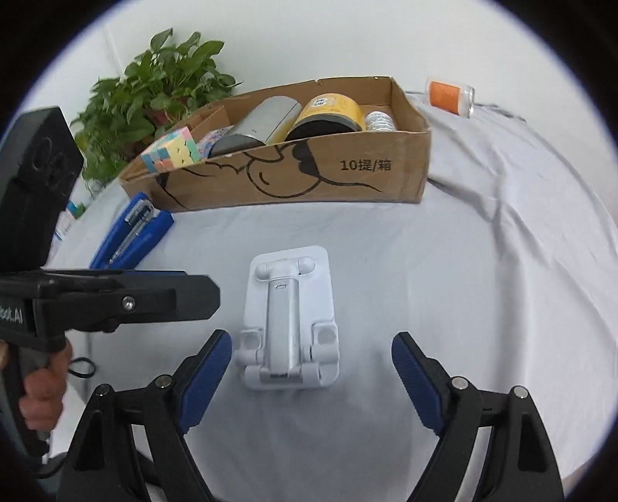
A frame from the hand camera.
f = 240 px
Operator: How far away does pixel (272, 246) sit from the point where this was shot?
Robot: 22.1 centimetres.
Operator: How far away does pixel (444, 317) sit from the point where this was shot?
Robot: 14.9 centimetres.
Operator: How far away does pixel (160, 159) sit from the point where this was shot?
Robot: 23.2 centimetres.
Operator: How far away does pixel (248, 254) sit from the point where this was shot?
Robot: 22.1 centimetres.
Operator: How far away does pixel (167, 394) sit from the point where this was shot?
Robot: 6.2 centimetres.
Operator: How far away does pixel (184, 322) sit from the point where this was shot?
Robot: 18.7 centimetres.
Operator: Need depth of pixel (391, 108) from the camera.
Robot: 39.5 centimetres.
